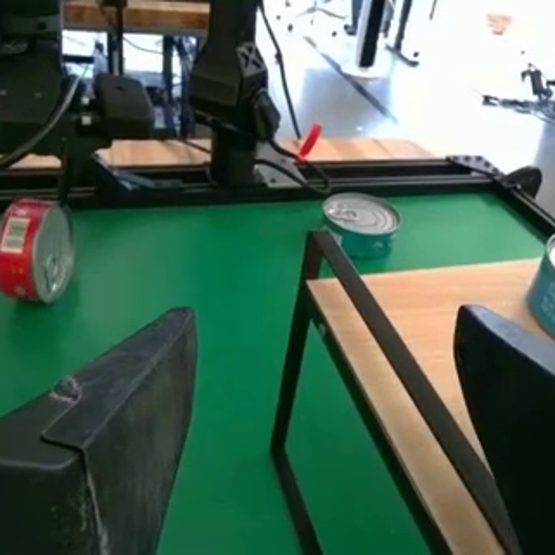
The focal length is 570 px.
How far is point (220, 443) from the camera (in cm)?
38.7
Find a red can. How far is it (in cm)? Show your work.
Position in the image: (33, 251)
Edge pixels: (29, 299), (41, 200)
Apparent size = sqrt((41 - 29)^2 + (299 - 200)^2) = 100 px
True size: about 8.1 cm
Distance = focal length * true size / apparent size = 570 * 8.1 / 100 = 46.2 cm
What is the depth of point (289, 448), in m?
0.391
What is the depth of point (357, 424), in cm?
41.5
